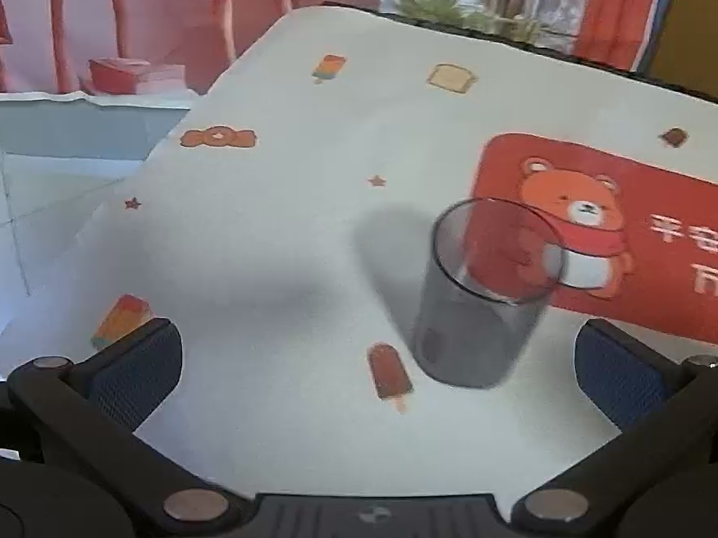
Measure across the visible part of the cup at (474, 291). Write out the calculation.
Actual size ≈ 5.8 cm
Opposite edges: (424, 281), (546, 306)
Apparent size = √((546 - 424)² + (306 - 281)²) = 125 px
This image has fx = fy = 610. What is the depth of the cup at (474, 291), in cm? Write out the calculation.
Depth = focal length · actual size / apparent size = 610 · 5.8 / 125 = 28.3 cm
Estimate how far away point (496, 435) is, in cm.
30.1
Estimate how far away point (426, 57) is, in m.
0.58
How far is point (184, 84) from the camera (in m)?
0.93
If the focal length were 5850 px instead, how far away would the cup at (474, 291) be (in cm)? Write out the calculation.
Depth = focal length · actual size / apparent size = 5850 · 5.8 / 125 = 271.4 cm
